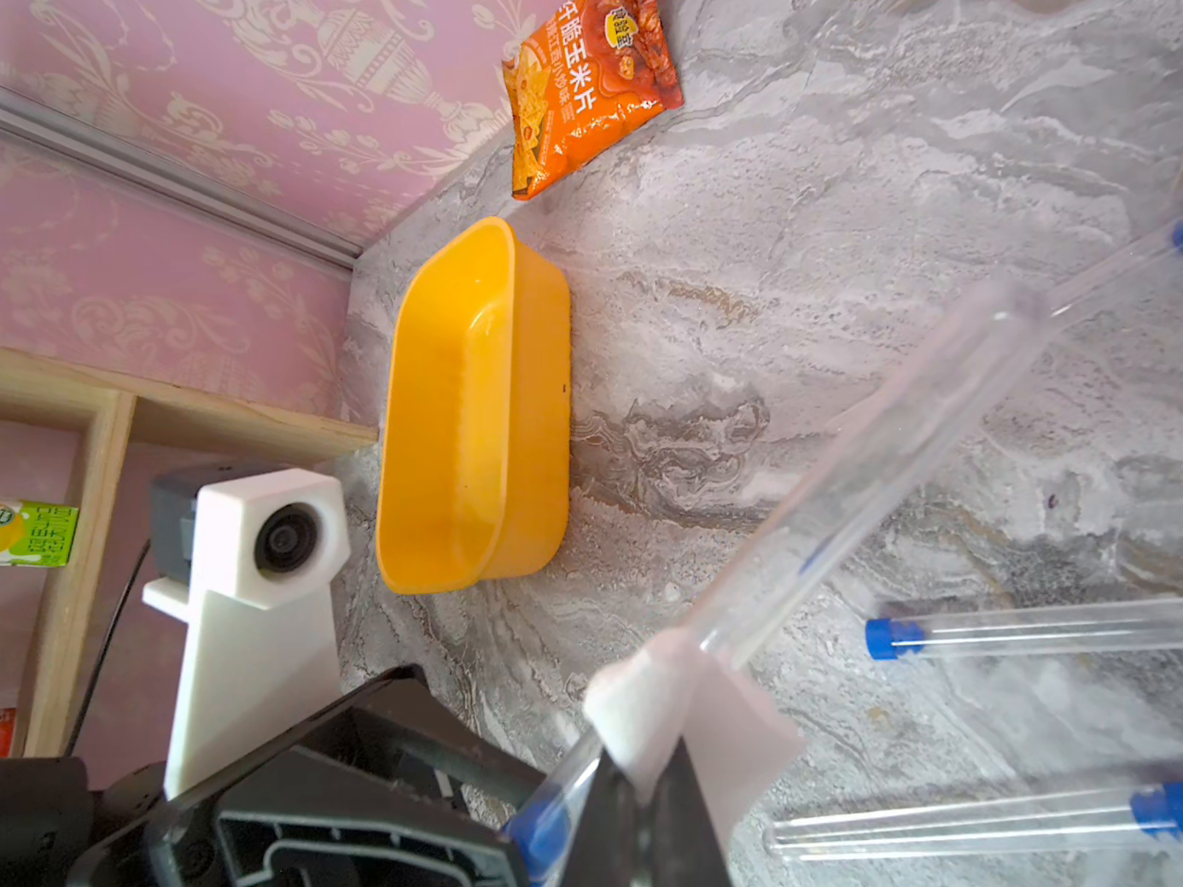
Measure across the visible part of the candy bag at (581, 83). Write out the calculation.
True size ≈ 10.4 cm
Edges: (545, 24), (616, 141)
Size in pixels = √((616 - 545)² + (141 - 24)²) = 137 px
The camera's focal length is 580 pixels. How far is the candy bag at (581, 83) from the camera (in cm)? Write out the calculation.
Depth = focal length · true size / size in pixels = 580 · 10.4 / 137 = 44.0 cm
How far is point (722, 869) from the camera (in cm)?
6.9
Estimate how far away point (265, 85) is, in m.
0.55
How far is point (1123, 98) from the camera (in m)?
0.23
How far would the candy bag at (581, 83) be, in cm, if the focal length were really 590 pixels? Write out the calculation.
Depth = focal length · true size / size in pixels = 590 · 10.4 / 137 = 44.8 cm
